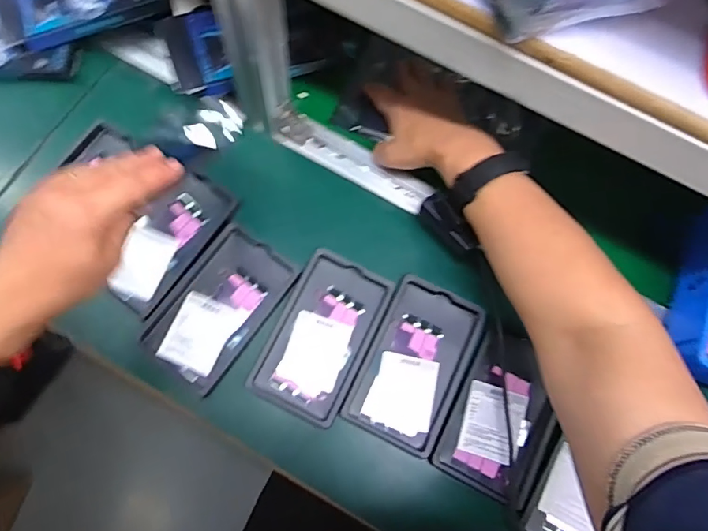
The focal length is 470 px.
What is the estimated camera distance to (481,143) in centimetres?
44.0

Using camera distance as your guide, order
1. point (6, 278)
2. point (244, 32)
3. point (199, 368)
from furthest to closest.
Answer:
point (199, 368)
point (244, 32)
point (6, 278)

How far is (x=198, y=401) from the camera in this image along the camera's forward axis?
1.437ft

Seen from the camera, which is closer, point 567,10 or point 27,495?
point 567,10

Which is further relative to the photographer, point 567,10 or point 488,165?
point 488,165

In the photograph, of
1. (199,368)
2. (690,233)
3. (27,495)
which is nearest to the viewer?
(199,368)

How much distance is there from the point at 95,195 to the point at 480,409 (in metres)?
0.387

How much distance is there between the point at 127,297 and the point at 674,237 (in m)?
0.570

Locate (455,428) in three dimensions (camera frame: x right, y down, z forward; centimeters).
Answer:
(9.9, 15.9, 46.4)

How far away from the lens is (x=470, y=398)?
47.3cm

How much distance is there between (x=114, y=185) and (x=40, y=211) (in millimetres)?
48

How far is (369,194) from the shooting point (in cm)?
54.2

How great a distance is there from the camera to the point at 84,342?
0.454m

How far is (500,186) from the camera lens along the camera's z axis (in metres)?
0.411

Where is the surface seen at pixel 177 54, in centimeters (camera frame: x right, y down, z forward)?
(-19.0, -22.6, 49.6)

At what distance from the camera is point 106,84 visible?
0.531 meters

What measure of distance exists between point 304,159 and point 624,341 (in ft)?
1.192

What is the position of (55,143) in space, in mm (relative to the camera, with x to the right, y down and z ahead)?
(-330, -135, 504)

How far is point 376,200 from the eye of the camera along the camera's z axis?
21.31 inches

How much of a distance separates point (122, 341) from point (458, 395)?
1.103 feet

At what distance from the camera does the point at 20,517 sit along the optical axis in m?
1.023

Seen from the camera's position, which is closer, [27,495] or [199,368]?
[199,368]

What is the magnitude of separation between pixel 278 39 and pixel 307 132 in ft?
0.403
